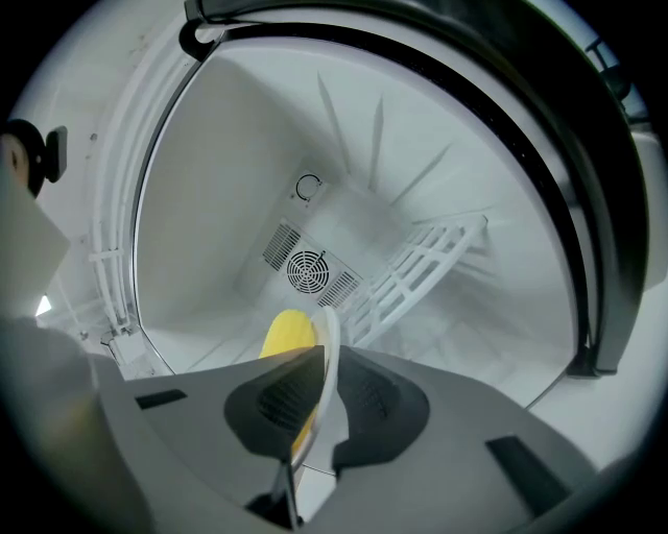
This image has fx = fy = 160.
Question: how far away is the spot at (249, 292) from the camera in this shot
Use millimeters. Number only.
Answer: 326

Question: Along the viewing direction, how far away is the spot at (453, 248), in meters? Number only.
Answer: 0.086

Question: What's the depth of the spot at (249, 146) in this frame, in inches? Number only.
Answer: 5.8

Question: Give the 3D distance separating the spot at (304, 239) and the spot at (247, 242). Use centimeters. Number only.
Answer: 11.6

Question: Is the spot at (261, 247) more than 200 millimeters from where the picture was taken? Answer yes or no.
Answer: yes

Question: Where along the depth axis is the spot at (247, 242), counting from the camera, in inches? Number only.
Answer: 11.3

